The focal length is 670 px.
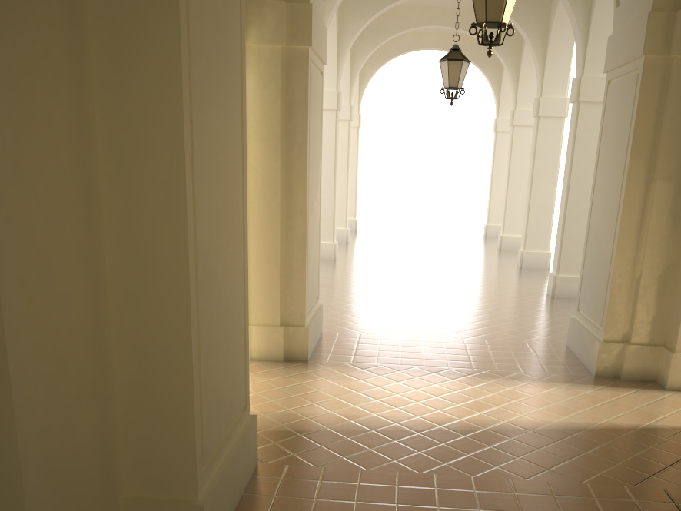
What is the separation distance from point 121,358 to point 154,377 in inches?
8.3

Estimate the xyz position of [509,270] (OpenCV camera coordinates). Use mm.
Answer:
(4120, 360, 16521)

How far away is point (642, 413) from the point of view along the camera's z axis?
673 cm

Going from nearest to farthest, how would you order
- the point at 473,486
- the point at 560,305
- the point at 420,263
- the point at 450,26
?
the point at 473,486, the point at 560,305, the point at 420,263, the point at 450,26

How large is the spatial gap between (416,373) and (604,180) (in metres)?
3.39

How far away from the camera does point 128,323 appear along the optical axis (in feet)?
12.2

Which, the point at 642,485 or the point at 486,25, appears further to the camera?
the point at 486,25

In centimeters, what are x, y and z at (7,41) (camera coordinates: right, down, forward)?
(-130, -82, 283)

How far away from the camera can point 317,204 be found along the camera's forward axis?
29.6ft

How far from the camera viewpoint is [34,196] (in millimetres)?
2990

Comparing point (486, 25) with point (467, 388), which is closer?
point (486, 25)

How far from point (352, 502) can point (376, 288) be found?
8854mm

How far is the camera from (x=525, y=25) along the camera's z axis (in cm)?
1626

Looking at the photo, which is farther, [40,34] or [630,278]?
[630,278]

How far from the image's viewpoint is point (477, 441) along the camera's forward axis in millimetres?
5878

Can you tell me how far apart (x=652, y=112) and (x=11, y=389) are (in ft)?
23.3

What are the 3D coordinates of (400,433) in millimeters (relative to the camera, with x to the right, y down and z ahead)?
(547, 1626, 6010)

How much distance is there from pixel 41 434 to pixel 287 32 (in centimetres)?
586

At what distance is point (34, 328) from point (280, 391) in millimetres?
4349

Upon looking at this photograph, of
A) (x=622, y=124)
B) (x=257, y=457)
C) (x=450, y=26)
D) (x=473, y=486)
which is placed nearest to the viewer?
(x=473, y=486)

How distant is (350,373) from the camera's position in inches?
307

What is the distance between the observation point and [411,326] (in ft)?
33.8

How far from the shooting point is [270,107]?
25.9ft
